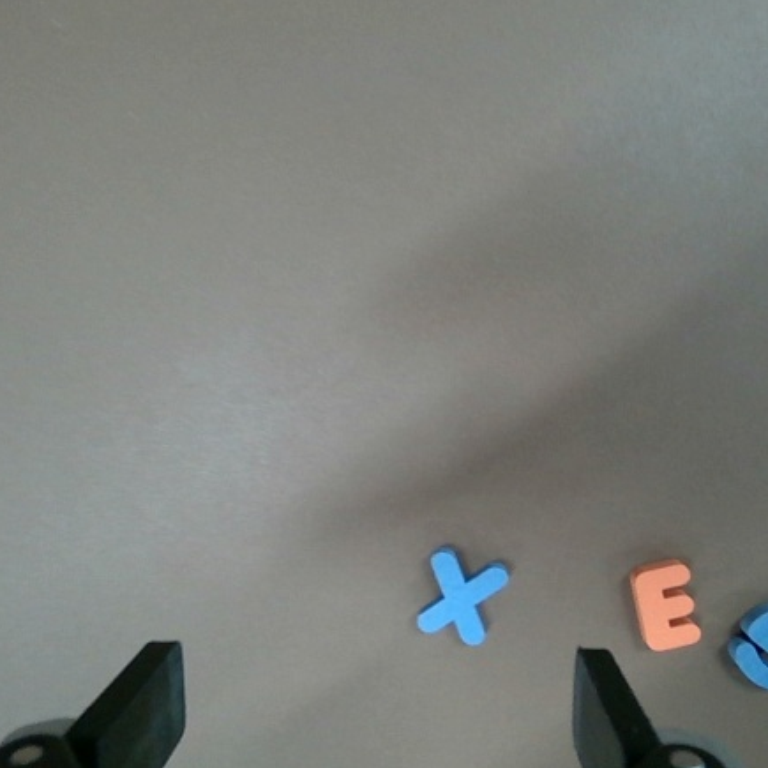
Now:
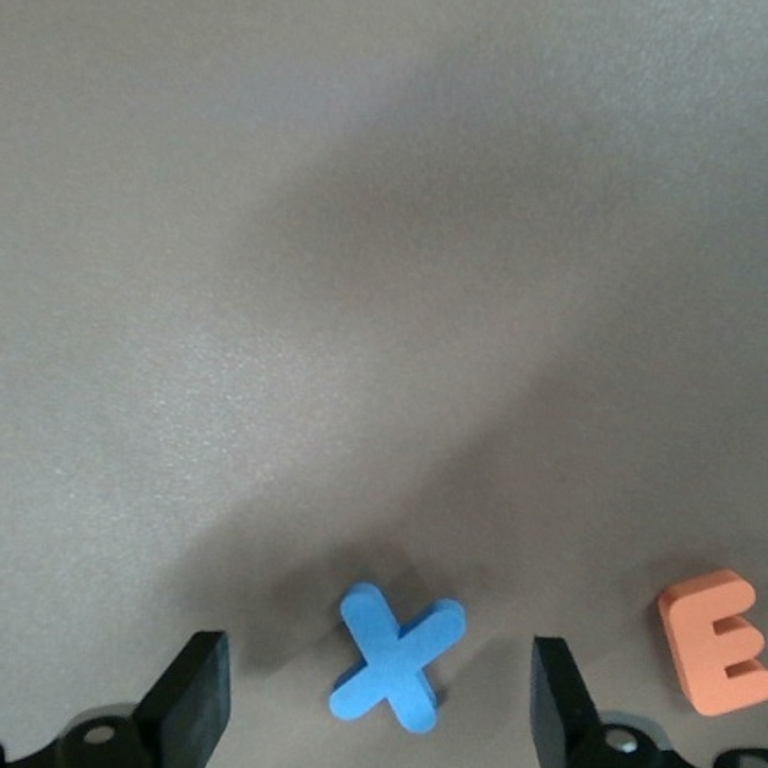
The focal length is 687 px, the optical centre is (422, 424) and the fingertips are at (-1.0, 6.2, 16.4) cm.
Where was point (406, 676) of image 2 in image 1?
[468, 607]
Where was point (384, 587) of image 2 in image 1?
[458, 549]
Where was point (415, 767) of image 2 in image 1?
[468, 668]
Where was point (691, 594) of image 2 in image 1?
[650, 570]
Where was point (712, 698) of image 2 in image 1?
[659, 639]
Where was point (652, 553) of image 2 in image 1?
[628, 544]
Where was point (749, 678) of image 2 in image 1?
[683, 628]
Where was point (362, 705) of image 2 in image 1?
[438, 624]
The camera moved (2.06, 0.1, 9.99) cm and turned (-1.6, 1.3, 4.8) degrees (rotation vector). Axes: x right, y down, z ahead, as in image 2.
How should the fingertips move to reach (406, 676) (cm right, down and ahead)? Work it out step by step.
In image 1: (468, 607)
Lens distortion: small
Corrected for the turn = (468, 607) rotated by (1.6, -1.3, -4.8) degrees = (466, 583)
Shift in y = 583 - 676 = -93 px
Pixels from centre = 583 - 424 = 159 px
Depth = (focal length * move down - pixels from centre * move ahead) / shift = (687 * 0.1 - 159 * 9.99) / (-93) = (68.7 - 1588.41) / (-93) = -1519.71 / (-93) = 16.3 cm
Right of the camera = (x - centre x) * depth / focal length = (406 - 422) * 16.3 / 687 = -0.4 cm
Down from the camera = (y - centre y) * depth / focal length = (676 - 424) * 16.3 / 687 = 6.0 cm
From the fingertips = (right, down, depth) - fingertips = (-0.4, 6.0, 16.3) - (-1.0, 6.2, 16.4) = (0.6, -0.2, -0.1) cm
Between the fingers? yes
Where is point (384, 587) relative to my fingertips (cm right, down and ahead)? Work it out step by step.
In image 1: (458, 549)
Lens distortion: small
Corrected for the turn = (458, 549) rotated by (1.6, -1.3, -4.8) degrees = (452, 526)
Shift in x = 452 - 384 = 68 px
Pixels from centre = 452 - 422 = 30 px
Depth = (focal length * move right - pixels from centre * move ahead) / shift = (687 * 2.06 - 30 * 9.99) / 68 = (1415.22 - 299.7) / 68 = 1115.52 / 68 = 16.4 cm
Right of the camera = (x - centre x) * depth / focal length = (384 - 422) * 16.4 / 687 = -0.9 cm
Down from the camera = (y - centre y) * depth / focal length = (587 - 424) * 16.4 / 687 = 3.9 cm
From the fingertips = (right, down, depth) - fingertips = (-0.9, 3.9, 16.4) - (-1.0, 6.2, 16.4) = (0.1, -2.3, 0.0) cm
Between the fingers? no
